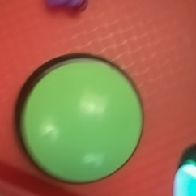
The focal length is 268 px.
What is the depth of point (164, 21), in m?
0.20
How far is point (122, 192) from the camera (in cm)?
18.6
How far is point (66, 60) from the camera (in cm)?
16.3
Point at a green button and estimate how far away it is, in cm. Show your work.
Location: (80, 119)
Opposite edges: (15, 119), (142, 119)
Size in the image = 142 - 15 = 127 px
Real size ≈ 7.6 cm
Depth = focal length * real size / size in the image = 268 * 7.6 / 127 = 16.0 cm
